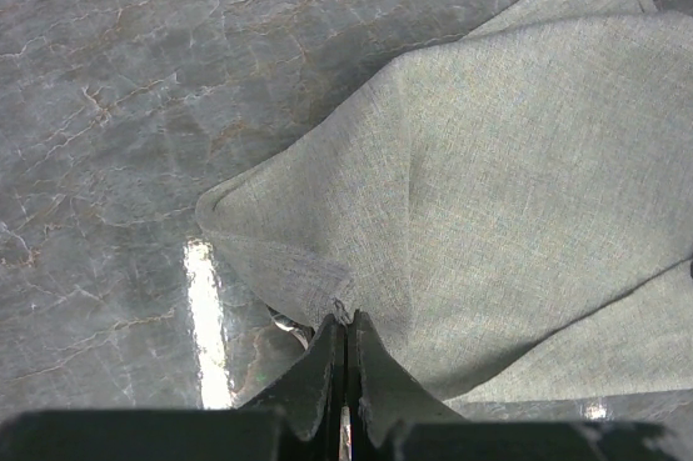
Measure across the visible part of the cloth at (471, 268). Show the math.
Real size ~ 22.6 cm
Edge pixels: (471, 33), (471, 400)
Size in the image = 400 - 33 = 367 px
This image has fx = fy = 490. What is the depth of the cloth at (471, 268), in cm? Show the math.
Depth = focal length * real size / size in the image = 490 * 22.6 / 367 = 30.2 cm
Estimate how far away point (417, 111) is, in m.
0.29
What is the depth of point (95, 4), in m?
0.27
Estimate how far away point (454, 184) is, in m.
0.30
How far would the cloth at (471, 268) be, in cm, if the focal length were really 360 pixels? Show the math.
Depth = focal length * real size / size in the image = 360 * 22.6 / 367 = 22.2 cm
